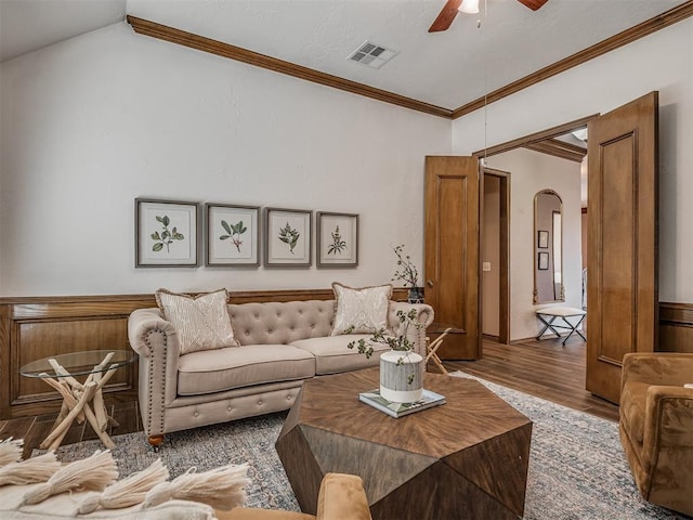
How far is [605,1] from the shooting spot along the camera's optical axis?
2.99 meters

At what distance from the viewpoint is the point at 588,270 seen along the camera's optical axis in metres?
3.57

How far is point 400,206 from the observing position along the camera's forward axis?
4.76 m

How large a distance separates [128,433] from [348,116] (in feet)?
11.9

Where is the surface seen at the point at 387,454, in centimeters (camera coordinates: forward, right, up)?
(148, 15, -74)

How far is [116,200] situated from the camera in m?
3.21

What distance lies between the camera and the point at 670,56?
123 inches

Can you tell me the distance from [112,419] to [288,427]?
65.2 inches

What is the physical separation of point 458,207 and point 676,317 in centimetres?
241

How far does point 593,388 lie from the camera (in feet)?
11.4

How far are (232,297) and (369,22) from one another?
8.77ft

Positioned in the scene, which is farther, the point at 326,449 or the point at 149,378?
the point at 149,378

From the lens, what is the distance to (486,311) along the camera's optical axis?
6211 mm

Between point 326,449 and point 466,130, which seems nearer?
point 326,449

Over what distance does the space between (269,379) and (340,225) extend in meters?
2.02

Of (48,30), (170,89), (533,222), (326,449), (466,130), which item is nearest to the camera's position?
(326,449)

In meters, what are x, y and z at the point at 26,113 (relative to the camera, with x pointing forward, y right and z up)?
(2.92, -2.40, 1.10)

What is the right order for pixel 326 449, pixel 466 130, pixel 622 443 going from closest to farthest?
1. pixel 326 449
2. pixel 622 443
3. pixel 466 130

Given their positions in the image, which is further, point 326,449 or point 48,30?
point 48,30

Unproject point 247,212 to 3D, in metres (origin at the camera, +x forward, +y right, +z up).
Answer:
(3.76, -0.96, 0.46)

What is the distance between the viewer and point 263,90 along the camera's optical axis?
387 cm

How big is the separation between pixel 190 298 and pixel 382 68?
116 inches

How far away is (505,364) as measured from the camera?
182 inches
